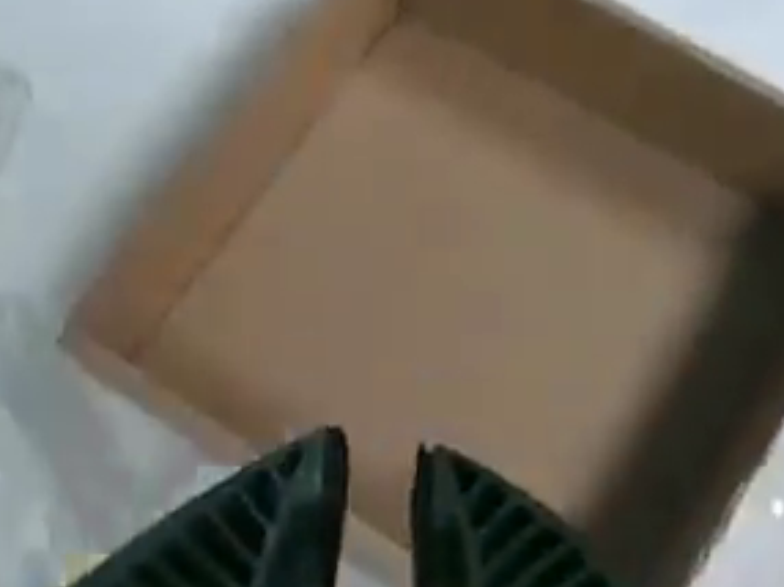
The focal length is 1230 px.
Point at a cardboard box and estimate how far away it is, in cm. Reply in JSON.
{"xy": [500, 223], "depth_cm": 36.5}
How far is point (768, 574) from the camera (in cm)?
33.2
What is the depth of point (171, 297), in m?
0.357
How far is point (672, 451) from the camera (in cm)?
34.5
